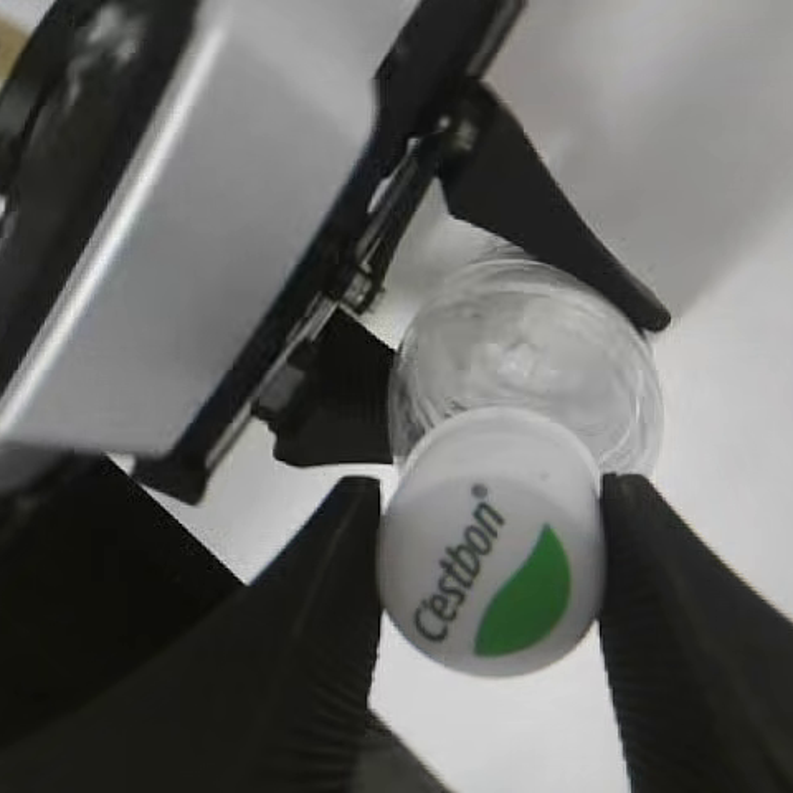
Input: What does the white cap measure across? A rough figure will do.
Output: 3 cm
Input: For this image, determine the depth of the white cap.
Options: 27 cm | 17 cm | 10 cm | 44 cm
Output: 10 cm
